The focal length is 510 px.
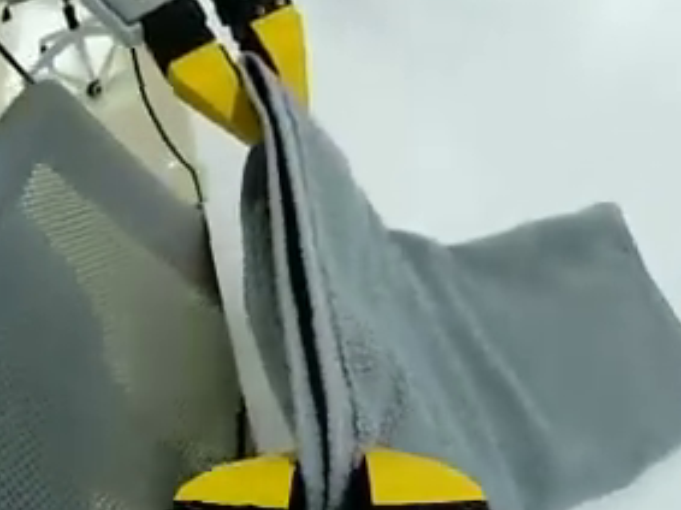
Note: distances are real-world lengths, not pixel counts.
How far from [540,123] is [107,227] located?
14.99 inches

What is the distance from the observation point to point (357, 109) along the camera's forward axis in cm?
45.2

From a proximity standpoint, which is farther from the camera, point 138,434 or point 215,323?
point 215,323

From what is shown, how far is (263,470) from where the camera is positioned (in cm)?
9.5

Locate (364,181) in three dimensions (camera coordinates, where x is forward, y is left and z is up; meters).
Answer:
(0.399, -0.019, 0.058)

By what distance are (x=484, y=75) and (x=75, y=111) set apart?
0.390m

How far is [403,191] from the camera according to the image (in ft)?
1.291

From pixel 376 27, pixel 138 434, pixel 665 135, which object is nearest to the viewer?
pixel 138 434

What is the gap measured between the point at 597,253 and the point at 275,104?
27.3 cm

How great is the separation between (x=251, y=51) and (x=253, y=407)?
0.202 metres

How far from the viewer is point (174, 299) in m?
0.315

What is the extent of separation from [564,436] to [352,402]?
0.210 metres

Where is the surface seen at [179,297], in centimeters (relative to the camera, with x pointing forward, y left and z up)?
(32.0, 10.4, -2.8)

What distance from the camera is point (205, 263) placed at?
1.188 feet

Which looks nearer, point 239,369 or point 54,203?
point 54,203

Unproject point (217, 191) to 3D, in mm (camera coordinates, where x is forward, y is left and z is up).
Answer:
(395, 97, 50)

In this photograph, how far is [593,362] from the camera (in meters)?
0.294

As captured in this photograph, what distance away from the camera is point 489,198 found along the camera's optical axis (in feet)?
1.277

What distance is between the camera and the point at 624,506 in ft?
0.814

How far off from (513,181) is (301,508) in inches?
14.16

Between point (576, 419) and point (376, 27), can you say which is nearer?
point (576, 419)

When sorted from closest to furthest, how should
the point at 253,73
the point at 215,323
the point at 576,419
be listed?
the point at 253,73 → the point at 576,419 → the point at 215,323

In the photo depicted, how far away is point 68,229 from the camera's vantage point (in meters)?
0.250
